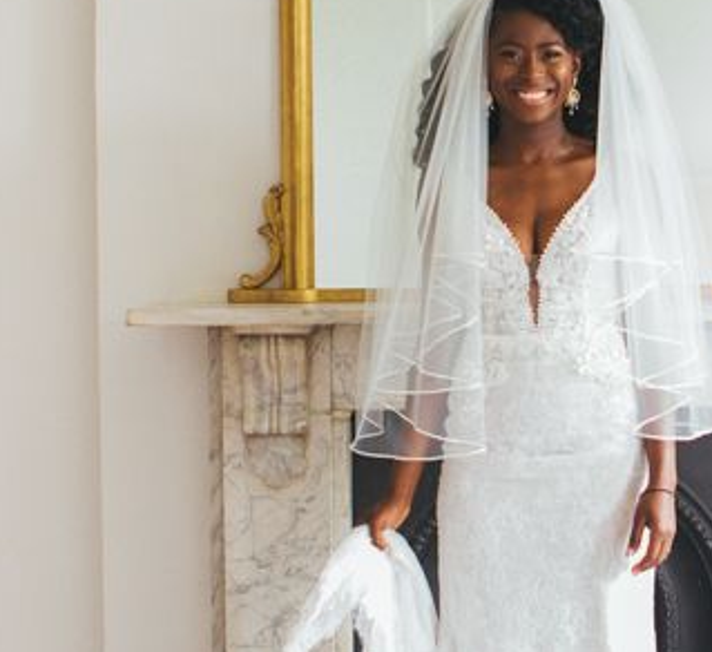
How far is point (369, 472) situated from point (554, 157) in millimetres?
1049

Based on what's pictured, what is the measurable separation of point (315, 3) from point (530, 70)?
0.89 m

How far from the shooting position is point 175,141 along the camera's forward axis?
10.8 feet

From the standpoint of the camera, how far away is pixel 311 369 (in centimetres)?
318

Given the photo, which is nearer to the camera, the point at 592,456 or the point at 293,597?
the point at 592,456

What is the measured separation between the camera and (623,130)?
2375 millimetres

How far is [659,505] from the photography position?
7.87 ft

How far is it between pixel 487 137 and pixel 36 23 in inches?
52.6

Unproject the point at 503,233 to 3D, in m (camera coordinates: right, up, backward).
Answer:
(0.25, 0.16, -2.44)

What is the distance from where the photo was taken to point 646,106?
2.41 metres

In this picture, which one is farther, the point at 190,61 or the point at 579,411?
the point at 190,61

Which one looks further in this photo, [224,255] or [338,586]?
[224,255]

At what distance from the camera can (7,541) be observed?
138 inches

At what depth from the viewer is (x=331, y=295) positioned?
320cm

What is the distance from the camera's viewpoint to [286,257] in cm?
323

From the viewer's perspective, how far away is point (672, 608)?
10.6 ft

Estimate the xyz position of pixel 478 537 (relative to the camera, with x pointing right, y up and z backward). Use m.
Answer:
(0.21, -0.36, -2.48)

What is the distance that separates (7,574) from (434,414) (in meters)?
1.45

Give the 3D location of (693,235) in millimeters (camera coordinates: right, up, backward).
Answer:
(584, 156, -2448)

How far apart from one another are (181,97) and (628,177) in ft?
4.15

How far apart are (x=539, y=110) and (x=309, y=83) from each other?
872mm
